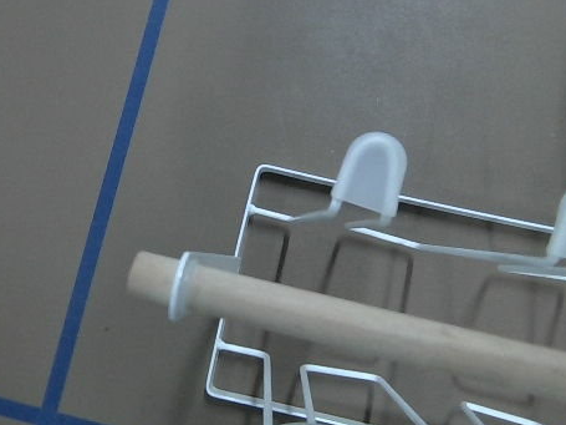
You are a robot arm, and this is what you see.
measured depth of pixel <352, 16> (m) ... 0.350
pixel <46, 109> z distance from camera (m) ... 0.348
depth reading for pixel <255, 320> (m) ... 0.161
pixel <460, 212> distance from lens (m) ... 0.332
